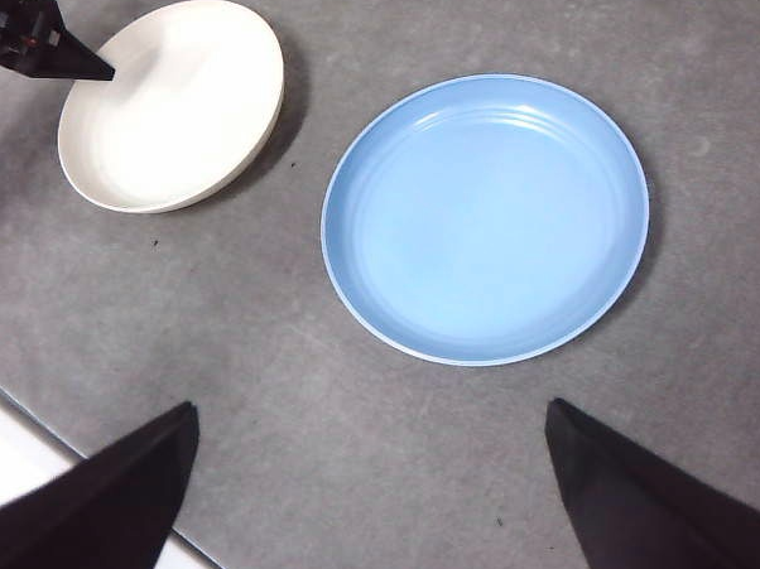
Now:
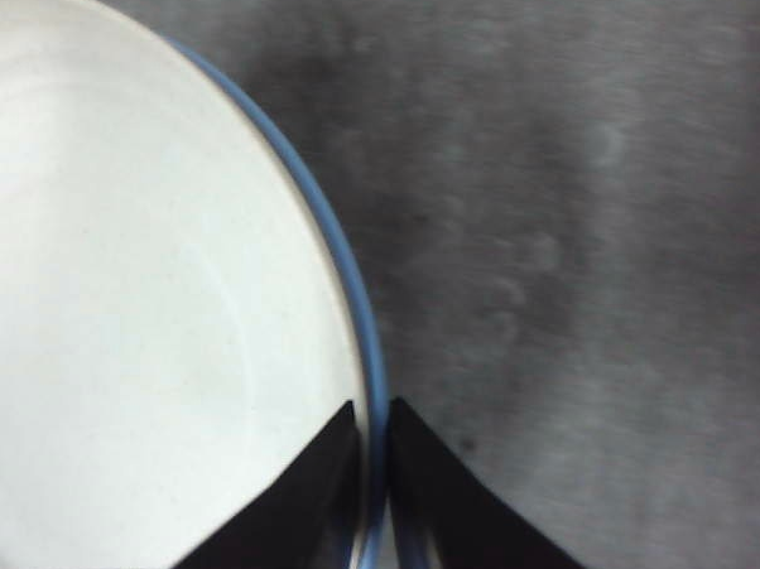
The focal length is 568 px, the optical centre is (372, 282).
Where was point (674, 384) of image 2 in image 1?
[693, 270]
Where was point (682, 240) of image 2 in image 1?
[720, 202]
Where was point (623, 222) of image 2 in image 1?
[691, 185]
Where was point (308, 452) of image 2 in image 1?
on the gripper
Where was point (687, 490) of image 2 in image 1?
[682, 322]
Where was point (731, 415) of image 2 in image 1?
[718, 292]
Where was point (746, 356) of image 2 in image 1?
[735, 266]
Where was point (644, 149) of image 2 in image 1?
[714, 153]
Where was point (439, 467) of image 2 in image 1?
on the gripper
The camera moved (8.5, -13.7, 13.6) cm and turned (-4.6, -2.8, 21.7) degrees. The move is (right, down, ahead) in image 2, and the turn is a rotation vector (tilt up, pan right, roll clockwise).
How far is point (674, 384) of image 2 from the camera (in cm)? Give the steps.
Match in image 1: (693, 270)
Lens distortion: small
With the camera's turn undone = (693, 270) rotated by (4.6, 2.8, -21.7) degrees = (697, 96)
Shift in y = 96 - 384 = -288 px
Pixels from centre = 96 - 282 = -186 px
Depth = (focal length * move down - pixels from centre * move ahead) / shift = (568 * (-13.7) - (-186) * 13.6) / (-288) = (-7781.6 - (-2529.6)) / (-288) = -5252 / (-288) = 18.2 cm
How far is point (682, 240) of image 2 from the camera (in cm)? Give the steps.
Match in image 1: (720, 202)
Lens distortion: small
With the camera's turn undone = (720, 202) rotated by (4.6, 2.8, -21.7) degrees = (701, 17)
Shift in y = 17 - 240 = -223 px
Pixels from centre = 17 - 282 = -265 px
Depth = (focal length * move down - pixels from centre * move ahead) / shift = (568 * (-13.7) - (-265) * 13.6) / (-223) = (-7781.6 - (-3604)) / (-223) = -4177.6 / (-223) = 18.7 cm
